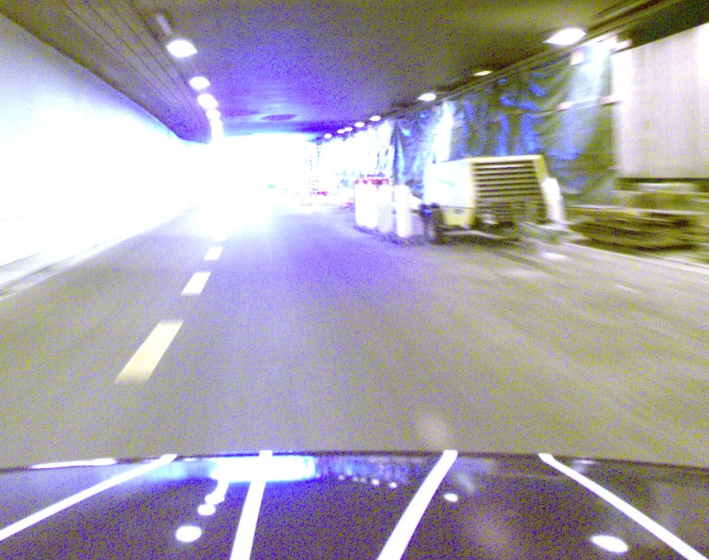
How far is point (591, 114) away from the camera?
12.3 m

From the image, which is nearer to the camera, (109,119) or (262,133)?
(109,119)

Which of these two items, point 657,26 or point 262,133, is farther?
point 262,133

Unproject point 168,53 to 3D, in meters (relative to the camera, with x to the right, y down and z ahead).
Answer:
(-3.80, -4.57, 10.09)

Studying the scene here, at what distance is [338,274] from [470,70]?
9778 millimetres

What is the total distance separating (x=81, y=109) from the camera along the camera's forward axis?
1223 centimetres

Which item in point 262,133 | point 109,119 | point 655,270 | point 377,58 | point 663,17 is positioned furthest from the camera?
point 262,133

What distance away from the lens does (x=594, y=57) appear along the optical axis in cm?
1202

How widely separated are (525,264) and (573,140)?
16.1 feet

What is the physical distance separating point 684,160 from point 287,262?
7.04 metres

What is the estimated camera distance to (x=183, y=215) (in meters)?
21.6

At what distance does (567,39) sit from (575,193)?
11.3 feet

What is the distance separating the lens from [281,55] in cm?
1191

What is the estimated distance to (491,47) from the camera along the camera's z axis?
1287 centimetres

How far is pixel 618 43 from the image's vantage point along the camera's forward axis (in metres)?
11.3

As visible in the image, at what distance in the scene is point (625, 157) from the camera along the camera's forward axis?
11.5 metres

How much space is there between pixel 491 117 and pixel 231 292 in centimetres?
1215

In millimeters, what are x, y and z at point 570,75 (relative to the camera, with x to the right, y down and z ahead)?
(4921, -4771, 13031)

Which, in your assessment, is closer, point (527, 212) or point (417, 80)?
point (527, 212)

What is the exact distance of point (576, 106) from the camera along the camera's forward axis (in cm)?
1275

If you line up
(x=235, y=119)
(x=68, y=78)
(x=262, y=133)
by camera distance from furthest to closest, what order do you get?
(x=262, y=133)
(x=235, y=119)
(x=68, y=78)

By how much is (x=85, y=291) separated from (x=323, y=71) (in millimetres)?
9414

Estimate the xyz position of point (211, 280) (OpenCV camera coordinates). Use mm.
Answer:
(-2362, 17, 8674)
